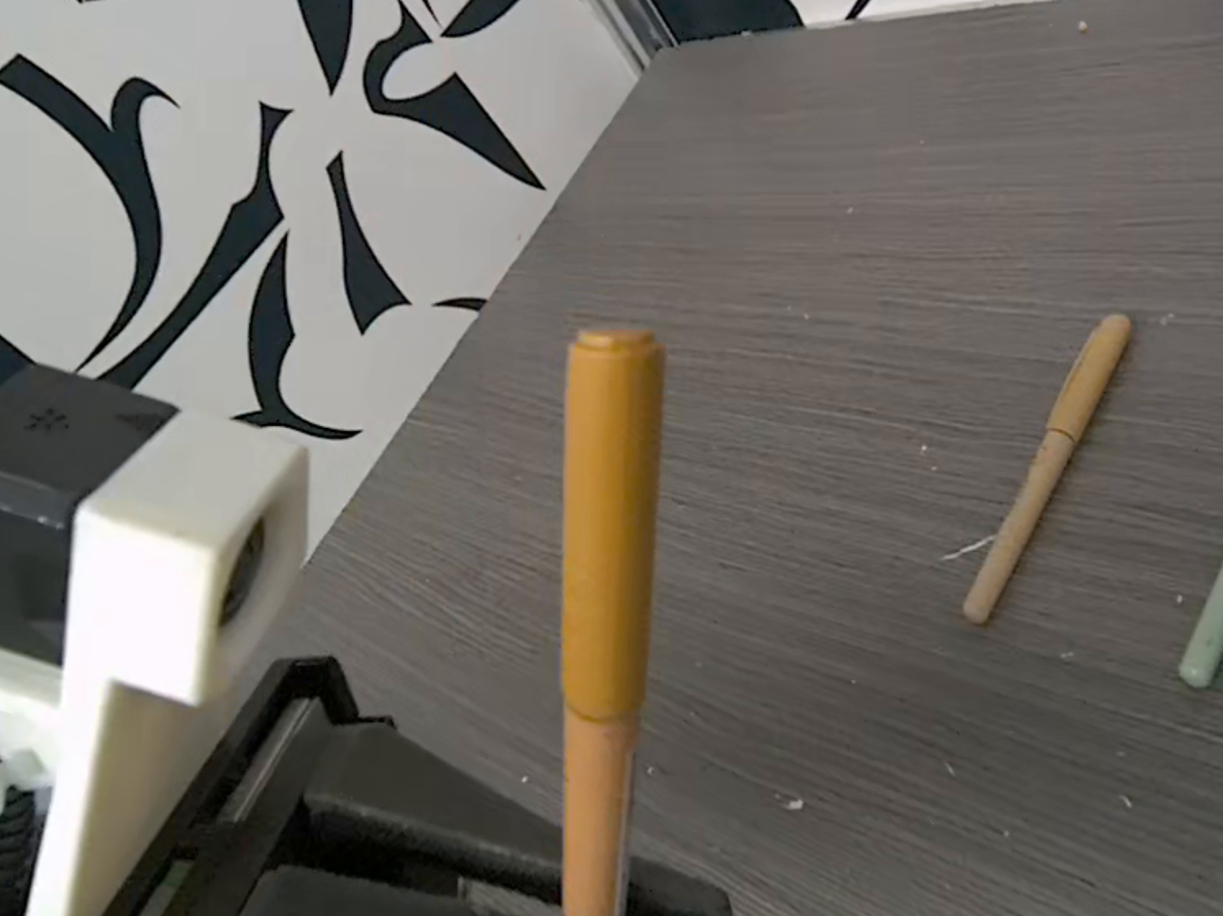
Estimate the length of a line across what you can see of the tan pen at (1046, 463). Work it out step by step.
True size ≈ 13.8 cm
Edges: (968, 621), (1121, 315)
Size in pixels = √((1121 − 968)² + (621 − 315)²) = 342 px
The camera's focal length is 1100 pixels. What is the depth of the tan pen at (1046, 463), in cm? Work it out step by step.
Depth = focal length × true size / size in pixels = 1100 × 13.8 / 342 = 44.4 cm
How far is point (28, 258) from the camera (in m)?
0.64
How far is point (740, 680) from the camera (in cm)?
46.5
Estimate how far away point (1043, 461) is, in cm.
44.0
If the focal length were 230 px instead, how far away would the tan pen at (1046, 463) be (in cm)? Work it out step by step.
Depth = focal length × true size / size in pixels = 230 × 13.8 / 342 = 9.3 cm
